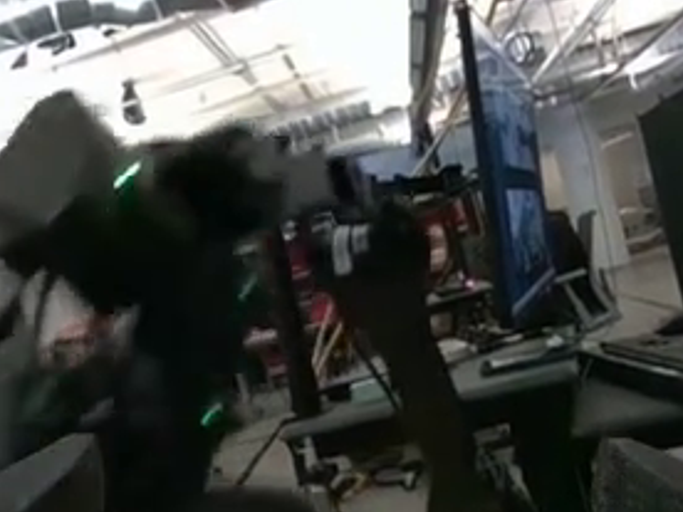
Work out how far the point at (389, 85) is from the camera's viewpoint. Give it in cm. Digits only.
543.0
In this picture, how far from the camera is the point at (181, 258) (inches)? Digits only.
12.2
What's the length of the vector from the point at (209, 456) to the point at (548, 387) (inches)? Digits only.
36.5
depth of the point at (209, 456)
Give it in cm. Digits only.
30.0
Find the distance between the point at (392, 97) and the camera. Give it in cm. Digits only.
542.1
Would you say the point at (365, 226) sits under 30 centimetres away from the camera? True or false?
False.
